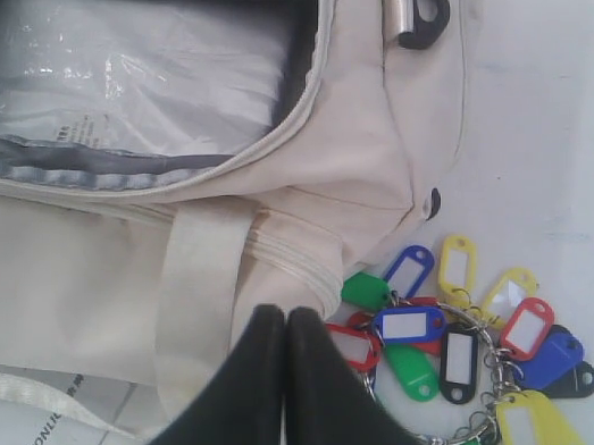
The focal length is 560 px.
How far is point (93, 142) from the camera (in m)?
0.348
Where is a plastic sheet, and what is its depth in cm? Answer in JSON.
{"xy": [117, 77], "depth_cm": 37.7}
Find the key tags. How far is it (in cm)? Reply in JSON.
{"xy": [458, 361], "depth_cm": 34.4}
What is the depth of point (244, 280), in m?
0.266
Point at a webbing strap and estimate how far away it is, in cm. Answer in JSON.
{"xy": [202, 282], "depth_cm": 26.5}
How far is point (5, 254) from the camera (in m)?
0.296
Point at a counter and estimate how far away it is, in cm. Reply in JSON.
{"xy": [571, 123], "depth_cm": 43.1}
